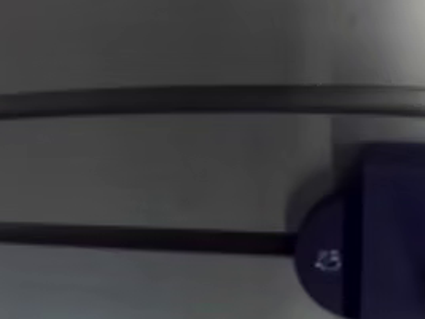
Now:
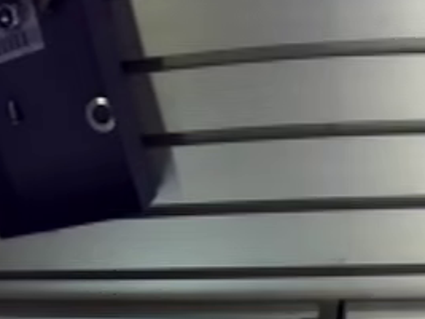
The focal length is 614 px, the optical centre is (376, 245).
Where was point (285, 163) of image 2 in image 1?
out of view
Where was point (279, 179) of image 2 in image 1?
out of view
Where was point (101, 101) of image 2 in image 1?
out of view
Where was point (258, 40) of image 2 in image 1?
[15, 212]
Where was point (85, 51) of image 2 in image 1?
out of view
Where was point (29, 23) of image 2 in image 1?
out of view
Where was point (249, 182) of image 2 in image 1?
out of view
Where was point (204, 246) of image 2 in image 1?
out of view
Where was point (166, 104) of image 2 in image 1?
out of view
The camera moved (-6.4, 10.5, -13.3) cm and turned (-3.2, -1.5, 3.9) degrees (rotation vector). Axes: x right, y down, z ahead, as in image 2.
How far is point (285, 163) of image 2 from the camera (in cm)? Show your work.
Match in image 1: out of view, so can't triangulate
Depth ≈ 37.8 cm
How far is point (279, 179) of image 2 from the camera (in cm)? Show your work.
Match in image 1: out of view, so can't triangulate
Depth ≈ 38.3 cm
